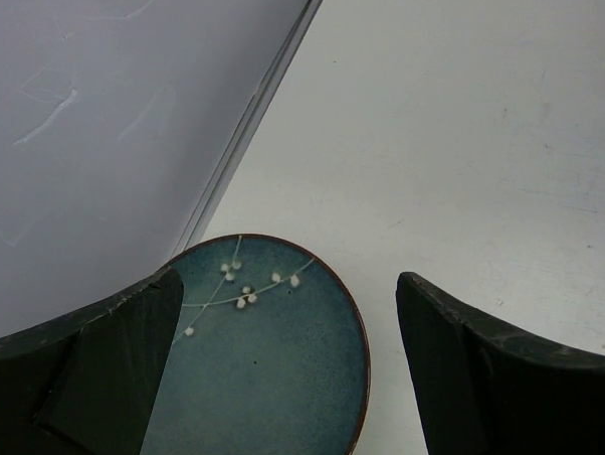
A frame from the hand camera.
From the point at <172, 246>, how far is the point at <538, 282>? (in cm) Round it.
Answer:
34 cm
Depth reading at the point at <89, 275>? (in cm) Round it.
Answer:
33 cm
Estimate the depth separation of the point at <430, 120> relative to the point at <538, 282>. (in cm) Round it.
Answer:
9 cm
